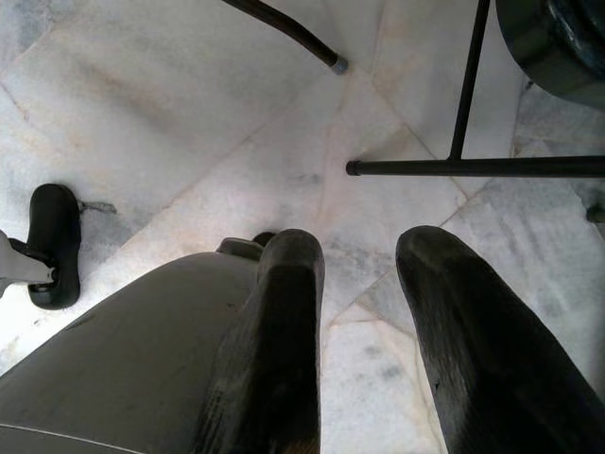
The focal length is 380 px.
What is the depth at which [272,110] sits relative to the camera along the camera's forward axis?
59.7 cm

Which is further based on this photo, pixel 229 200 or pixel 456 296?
pixel 229 200

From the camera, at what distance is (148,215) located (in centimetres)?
60.9

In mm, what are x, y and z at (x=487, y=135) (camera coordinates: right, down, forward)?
(297, -142, 620)

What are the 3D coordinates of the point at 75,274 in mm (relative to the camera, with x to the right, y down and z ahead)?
(-363, 81, 603)

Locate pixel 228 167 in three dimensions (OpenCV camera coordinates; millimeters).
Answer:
(-120, -88, 607)

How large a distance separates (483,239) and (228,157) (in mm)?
460

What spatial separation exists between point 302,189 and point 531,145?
1.256 ft

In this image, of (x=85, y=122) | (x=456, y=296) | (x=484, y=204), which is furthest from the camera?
(x=484, y=204)

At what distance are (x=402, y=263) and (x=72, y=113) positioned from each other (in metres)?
0.630

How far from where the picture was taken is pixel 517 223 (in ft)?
2.222

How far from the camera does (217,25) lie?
57.3 centimetres

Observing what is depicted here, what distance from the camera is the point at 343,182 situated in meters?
0.633

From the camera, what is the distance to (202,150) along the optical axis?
0.599 m

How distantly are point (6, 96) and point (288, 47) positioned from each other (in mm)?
429

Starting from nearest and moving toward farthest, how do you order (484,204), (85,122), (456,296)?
(456,296) < (85,122) < (484,204)

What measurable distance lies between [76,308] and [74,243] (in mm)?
107

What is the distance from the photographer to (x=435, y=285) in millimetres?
74

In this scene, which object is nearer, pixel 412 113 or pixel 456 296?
pixel 456 296

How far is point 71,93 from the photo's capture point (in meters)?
0.569

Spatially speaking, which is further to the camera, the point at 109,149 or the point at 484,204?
the point at 484,204

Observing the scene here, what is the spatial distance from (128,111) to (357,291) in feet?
1.528

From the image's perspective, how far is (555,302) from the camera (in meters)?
0.699
